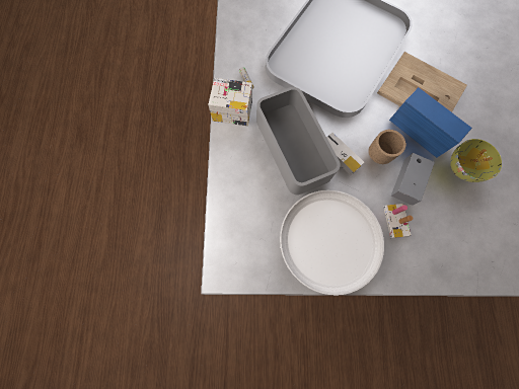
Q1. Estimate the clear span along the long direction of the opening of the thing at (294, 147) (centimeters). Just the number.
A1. 18

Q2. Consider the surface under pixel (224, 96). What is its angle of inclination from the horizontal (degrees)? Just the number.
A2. 0

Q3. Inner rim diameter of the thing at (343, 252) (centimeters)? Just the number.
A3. 18

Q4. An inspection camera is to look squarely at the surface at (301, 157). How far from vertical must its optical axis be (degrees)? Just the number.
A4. 0

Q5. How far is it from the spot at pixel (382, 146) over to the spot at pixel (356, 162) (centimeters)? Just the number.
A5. 8

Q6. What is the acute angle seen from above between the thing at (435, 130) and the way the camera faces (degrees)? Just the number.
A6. 49

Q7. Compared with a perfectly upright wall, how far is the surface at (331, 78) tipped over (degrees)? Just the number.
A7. 90

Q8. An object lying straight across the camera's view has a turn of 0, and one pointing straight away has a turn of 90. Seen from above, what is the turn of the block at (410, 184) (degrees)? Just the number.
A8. 64

